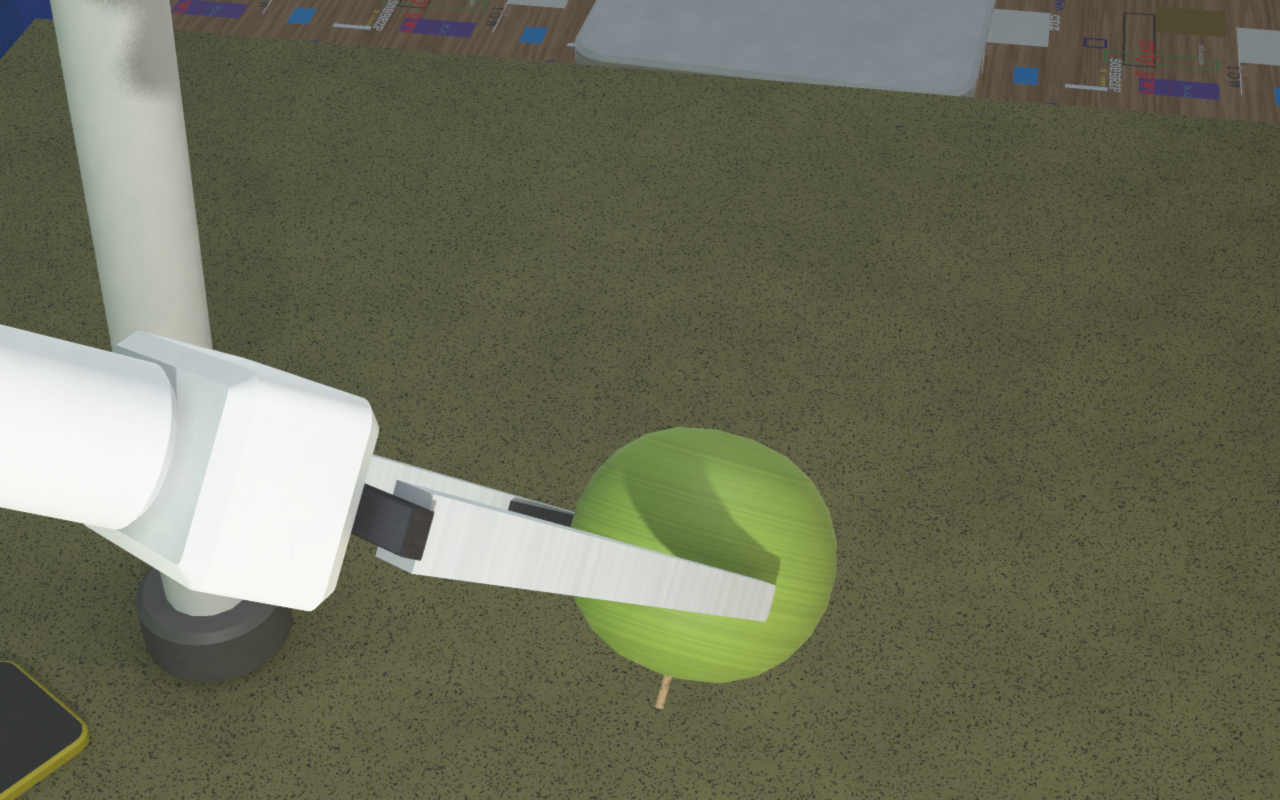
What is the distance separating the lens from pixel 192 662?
95.5cm

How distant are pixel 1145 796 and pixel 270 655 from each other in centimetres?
42.7

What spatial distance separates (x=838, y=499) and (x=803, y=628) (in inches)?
20.41

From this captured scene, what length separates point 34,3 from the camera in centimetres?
238.8

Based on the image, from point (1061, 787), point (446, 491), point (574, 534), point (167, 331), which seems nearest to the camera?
point (574, 534)

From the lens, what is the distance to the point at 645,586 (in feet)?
1.603

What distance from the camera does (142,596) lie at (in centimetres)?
96.6

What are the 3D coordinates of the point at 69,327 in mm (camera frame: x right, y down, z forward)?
(-346, -44, 1188)

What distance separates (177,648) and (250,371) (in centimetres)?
54.6

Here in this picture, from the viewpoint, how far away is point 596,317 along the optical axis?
3.886 feet

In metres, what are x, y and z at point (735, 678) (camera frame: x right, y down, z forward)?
(0.027, 0.078, 0.549)

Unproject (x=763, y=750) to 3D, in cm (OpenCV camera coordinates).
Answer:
(5.9, 16.7, 92.9)

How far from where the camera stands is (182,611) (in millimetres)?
957

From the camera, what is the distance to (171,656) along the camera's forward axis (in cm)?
95.7

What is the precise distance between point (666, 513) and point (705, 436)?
0.100ft

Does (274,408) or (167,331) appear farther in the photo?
(167,331)

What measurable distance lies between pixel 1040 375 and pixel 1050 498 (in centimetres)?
10.4

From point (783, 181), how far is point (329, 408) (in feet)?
2.873

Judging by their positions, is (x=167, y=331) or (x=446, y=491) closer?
(x=446, y=491)

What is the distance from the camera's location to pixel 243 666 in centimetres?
96.3

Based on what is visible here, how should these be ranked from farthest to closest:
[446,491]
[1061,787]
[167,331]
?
1. [1061,787]
2. [167,331]
3. [446,491]

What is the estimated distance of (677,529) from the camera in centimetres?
52.6
